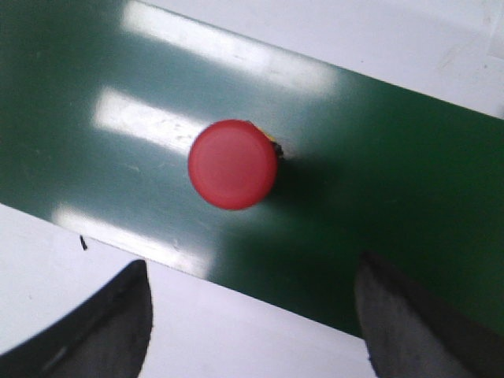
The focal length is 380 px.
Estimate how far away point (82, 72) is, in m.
0.236
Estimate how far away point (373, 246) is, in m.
0.225
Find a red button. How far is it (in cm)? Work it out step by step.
Location: (231, 155)
Edges: (232, 120), (232, 209)
Size in the image = 209 - 120 = 89 px
True size ≈ 3.0 cm
Distance = focal length × true size / size in the image = 380 × 3.0 / 89 = 12.8 cm
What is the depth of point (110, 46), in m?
0.234
